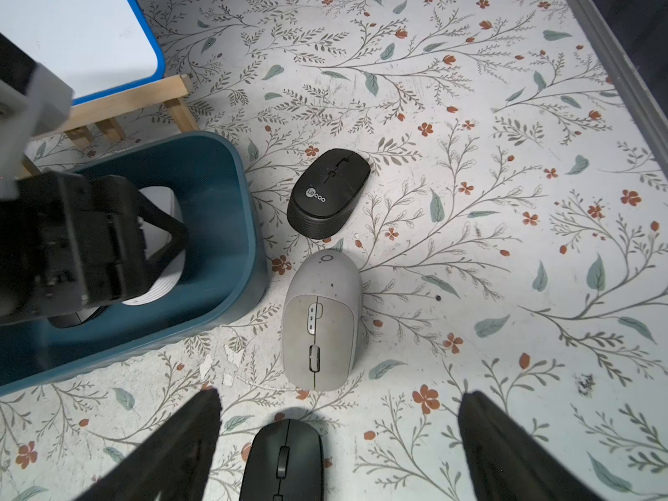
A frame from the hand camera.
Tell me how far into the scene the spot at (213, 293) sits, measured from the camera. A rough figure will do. 11 in
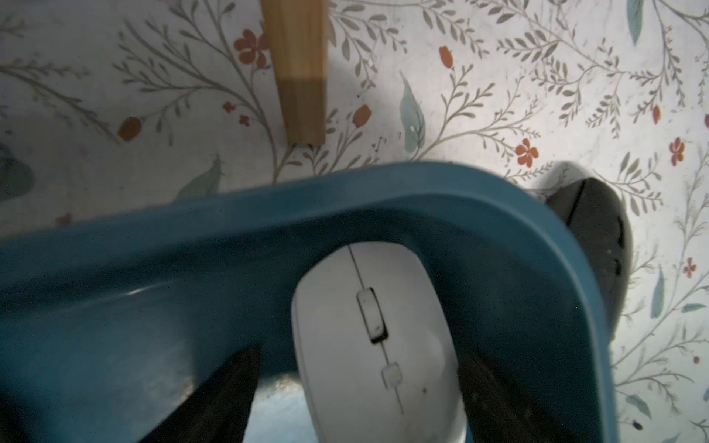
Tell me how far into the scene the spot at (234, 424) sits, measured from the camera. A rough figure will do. 3 in
